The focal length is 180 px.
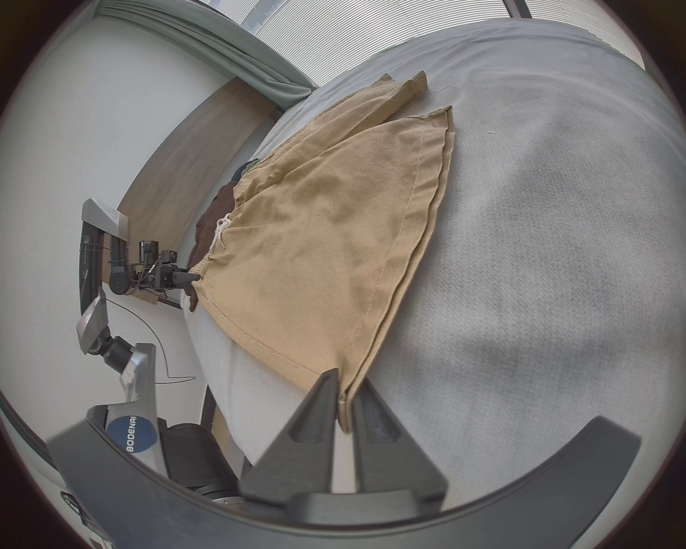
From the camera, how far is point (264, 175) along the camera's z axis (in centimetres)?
26.9

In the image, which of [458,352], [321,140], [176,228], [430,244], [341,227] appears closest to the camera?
[458,352]

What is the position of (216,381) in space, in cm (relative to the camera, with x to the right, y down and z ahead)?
(-18.5, 15.7, 21.8)

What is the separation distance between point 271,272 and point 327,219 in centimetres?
7.8

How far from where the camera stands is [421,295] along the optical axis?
0.090m

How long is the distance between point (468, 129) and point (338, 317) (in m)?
0.175

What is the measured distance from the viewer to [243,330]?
0.174m

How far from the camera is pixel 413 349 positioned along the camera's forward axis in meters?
0.082

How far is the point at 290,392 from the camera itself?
0.410 feet

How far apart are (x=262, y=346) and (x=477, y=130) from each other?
25.0cm

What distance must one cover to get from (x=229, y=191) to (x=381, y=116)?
1.739 feet

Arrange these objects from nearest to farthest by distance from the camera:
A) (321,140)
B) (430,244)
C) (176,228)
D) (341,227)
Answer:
(430,244)
(341,227)
(321,140)
(176,228)

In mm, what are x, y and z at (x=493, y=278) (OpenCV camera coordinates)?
(70, 2, 70)

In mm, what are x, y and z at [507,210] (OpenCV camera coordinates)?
(87, -34, 74)

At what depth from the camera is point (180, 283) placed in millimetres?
342

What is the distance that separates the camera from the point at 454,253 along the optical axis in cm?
8.7

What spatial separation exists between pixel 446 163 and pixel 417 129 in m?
0.050

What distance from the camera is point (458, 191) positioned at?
0.097 m

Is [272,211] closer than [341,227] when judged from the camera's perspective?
No

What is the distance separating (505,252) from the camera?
2.75 inches

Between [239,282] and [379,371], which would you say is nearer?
[379,371]

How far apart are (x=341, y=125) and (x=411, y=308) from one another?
0.232m
